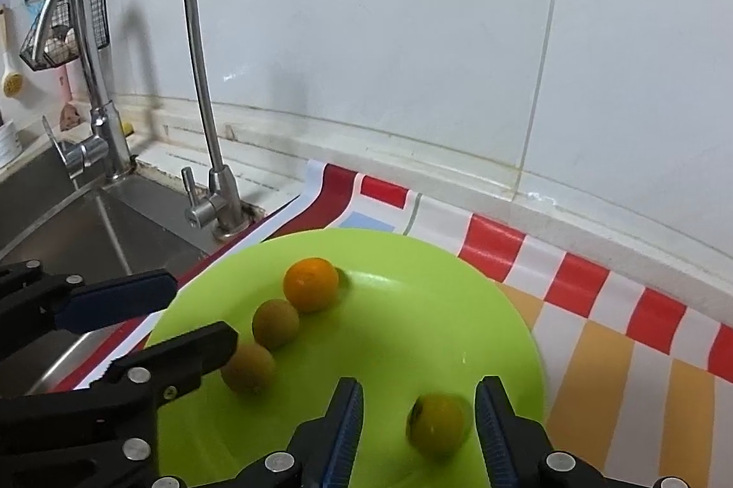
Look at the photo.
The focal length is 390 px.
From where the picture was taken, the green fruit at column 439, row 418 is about 6 in away.
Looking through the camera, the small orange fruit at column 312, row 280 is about 9 in away.
